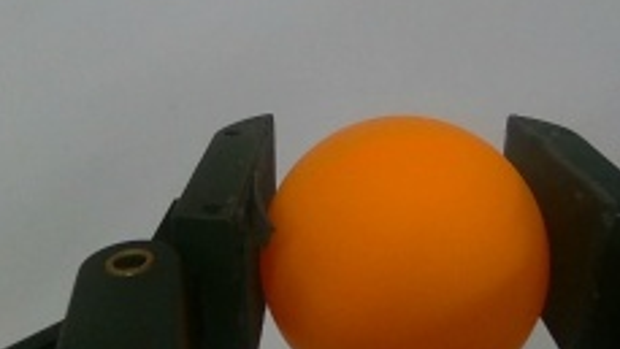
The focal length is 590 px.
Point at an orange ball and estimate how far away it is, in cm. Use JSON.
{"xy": [407, 252], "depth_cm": 7.9}
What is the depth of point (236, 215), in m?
0.078
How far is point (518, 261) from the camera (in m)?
0.082
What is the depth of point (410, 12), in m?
0.295
